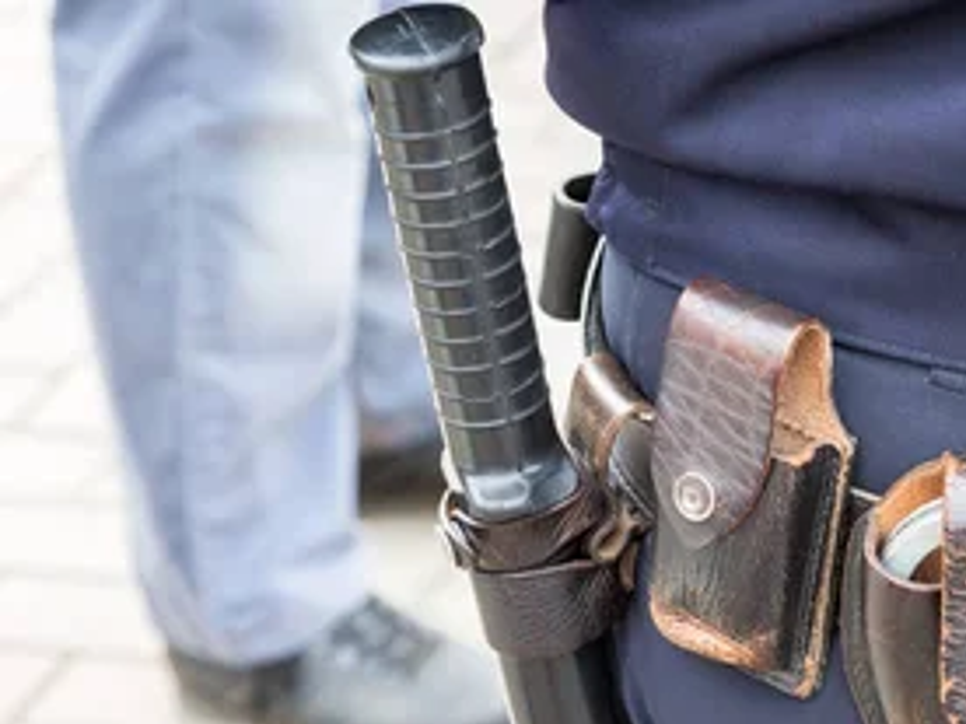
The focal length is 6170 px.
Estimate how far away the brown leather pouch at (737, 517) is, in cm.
195.0
